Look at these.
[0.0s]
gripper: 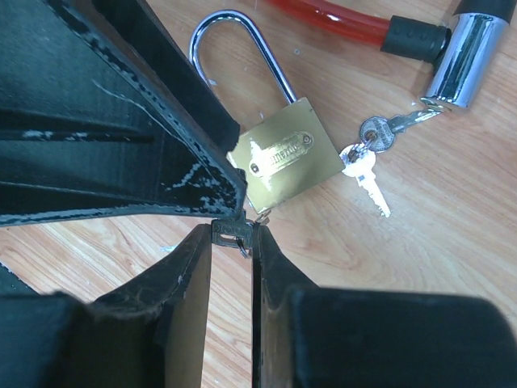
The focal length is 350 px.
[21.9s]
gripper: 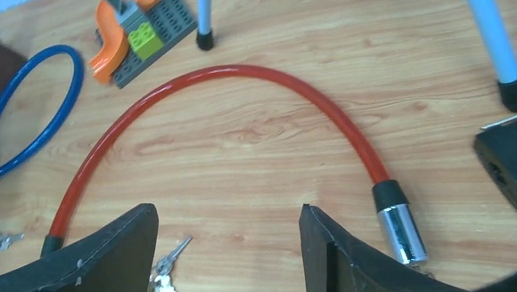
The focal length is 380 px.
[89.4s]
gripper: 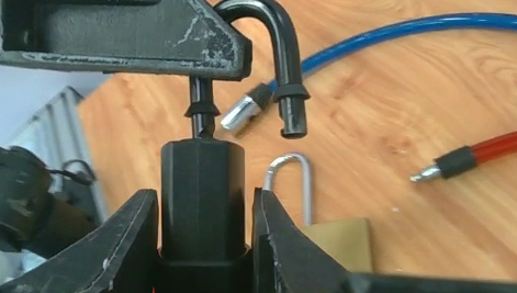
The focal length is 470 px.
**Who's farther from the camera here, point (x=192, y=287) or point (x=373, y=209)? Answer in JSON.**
{"result": "point (x=373, y=209)"}

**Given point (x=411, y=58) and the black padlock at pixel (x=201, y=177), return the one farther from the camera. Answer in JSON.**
{"result": "point (x=411, y=58)"}

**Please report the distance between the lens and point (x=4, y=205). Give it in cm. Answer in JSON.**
{"result_cm": 40.3}

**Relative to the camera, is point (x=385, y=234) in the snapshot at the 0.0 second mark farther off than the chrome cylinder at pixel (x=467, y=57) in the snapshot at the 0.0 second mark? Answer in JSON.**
{"result": true}

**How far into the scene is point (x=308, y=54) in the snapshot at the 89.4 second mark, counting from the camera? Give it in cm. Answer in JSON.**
{"result_cm": 50.8}

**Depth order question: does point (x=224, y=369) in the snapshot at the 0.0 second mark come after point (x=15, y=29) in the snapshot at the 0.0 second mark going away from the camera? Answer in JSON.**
{"result": true}

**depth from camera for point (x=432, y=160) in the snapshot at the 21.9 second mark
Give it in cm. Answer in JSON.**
{"result_cm": 29.2}

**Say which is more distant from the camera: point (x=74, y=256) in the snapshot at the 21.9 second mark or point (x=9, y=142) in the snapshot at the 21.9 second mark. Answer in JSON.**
{"result": "point (x=9, y=142) in the snapshot at the 21.9 second mark"}

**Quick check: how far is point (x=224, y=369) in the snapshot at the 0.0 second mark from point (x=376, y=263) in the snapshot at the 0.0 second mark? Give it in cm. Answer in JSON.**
{"result_cm": 12.6}

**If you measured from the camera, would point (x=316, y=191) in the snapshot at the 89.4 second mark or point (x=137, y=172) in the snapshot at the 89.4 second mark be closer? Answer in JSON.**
{"result": "point (x=316, y=191) in the snapshot at the 89.4 second mark"}

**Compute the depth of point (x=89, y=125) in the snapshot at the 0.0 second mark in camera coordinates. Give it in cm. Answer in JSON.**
{"result_cm": 8.2}

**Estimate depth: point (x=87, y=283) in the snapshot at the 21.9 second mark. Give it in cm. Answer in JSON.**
{"result_cm": 8.0}

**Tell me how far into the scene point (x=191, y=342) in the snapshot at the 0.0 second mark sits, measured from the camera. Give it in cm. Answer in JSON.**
{"result_cm": 7.7}

